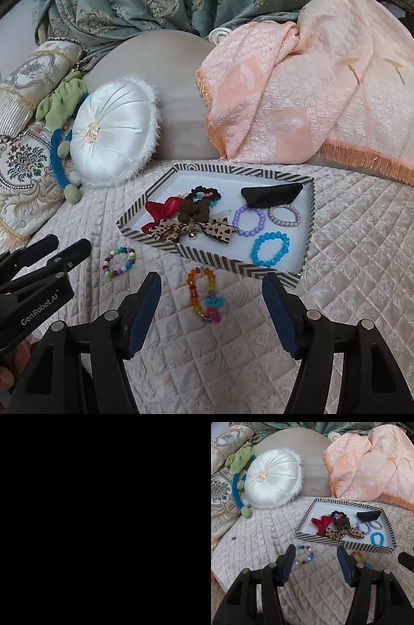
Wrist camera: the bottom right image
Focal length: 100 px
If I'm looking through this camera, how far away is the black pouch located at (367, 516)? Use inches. Roughly 12.8 in from the viewpoint.
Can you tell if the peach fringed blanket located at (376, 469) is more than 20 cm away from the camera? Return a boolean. true
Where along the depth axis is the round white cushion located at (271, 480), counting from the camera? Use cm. Estimated at 42.4 cm.
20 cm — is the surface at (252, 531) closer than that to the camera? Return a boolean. false
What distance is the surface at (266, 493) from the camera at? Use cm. Around 43.5 cm.
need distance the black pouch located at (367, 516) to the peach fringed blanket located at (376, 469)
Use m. Approximately 0.305 m.
